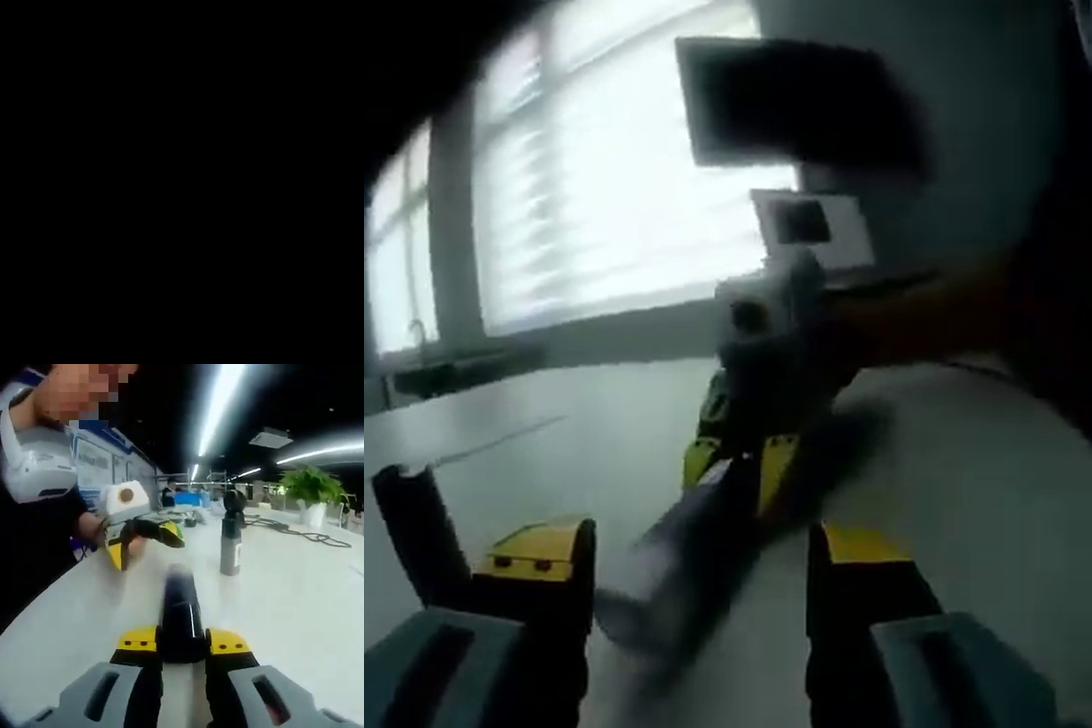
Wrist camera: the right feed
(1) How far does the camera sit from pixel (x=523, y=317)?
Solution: 6.1 feet
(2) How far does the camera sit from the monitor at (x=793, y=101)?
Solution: 2.8 feet
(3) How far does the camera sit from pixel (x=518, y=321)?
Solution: 6.2 feet
